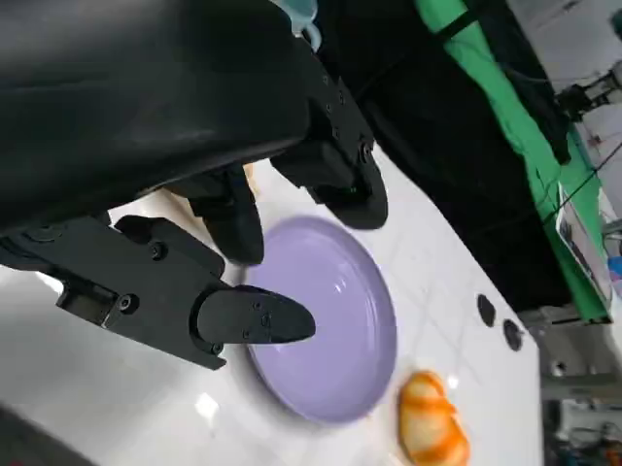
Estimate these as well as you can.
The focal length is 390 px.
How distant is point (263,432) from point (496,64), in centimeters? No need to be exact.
around 95cm
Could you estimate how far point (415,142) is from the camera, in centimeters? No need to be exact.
around 88cm
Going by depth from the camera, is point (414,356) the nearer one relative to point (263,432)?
nope
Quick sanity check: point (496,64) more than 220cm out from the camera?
nope
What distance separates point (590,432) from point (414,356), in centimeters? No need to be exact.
around 208cm
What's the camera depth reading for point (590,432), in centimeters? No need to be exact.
around 190cm
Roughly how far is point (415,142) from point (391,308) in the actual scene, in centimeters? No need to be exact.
around 56cm
